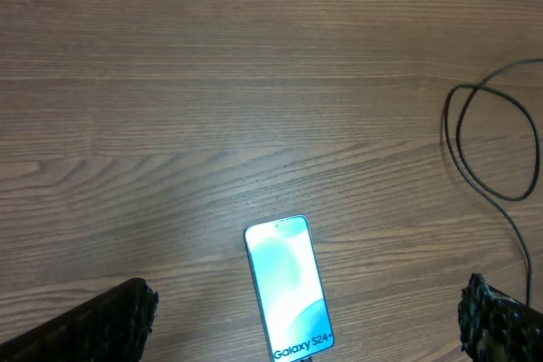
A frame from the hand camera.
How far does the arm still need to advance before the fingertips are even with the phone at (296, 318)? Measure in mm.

195 mm.

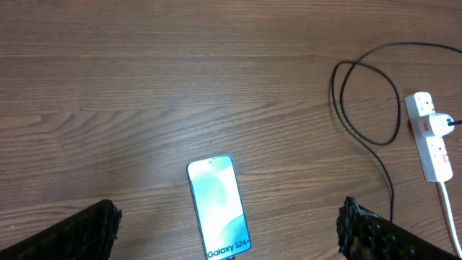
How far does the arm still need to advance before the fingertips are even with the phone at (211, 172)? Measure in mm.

241 mm.

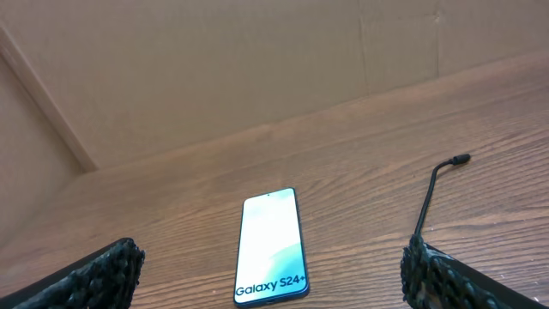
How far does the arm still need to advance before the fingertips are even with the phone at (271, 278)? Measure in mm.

121 mm.

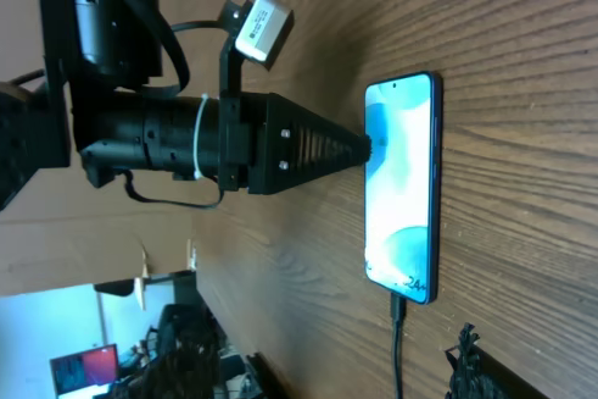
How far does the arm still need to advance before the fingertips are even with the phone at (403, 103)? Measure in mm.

208 mm.

